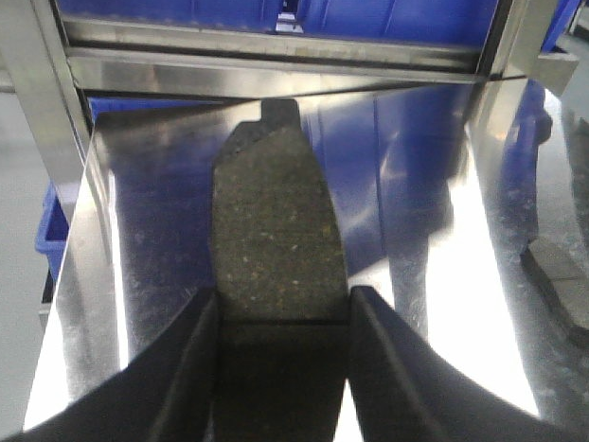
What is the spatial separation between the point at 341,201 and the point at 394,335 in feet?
1.263

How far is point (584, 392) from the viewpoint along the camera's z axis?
0.333 meters

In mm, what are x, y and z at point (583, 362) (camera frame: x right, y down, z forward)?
(210, 103, 349)

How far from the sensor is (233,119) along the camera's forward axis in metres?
0.585

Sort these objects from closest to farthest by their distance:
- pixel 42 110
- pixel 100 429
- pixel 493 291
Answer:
pixel 100 429
pixel 493 291
pixel 42 110

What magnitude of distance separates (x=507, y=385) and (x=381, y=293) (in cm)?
10.8

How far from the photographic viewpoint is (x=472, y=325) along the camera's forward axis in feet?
1.213

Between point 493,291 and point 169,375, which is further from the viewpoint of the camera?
point 493,291

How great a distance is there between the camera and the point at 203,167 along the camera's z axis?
51.1 cm

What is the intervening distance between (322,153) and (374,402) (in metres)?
0.455

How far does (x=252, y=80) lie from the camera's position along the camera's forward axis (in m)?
0.614

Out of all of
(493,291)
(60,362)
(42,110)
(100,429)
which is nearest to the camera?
(100,429)

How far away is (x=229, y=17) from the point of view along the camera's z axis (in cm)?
68.2

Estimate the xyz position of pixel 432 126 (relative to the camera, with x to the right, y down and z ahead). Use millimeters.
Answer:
(174, -120, 592)

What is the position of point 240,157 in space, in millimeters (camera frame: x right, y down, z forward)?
(-14, -17, 122)

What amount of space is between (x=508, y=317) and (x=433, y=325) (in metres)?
0.061

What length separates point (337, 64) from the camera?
664 mm

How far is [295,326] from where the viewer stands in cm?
11.6

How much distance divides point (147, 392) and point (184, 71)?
56.4 cm

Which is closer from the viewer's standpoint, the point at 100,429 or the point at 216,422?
the point at 100,429

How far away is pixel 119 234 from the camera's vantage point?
17.00 inches

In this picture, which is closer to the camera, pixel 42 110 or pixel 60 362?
pixel 60 362

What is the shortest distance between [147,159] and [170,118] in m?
0.090
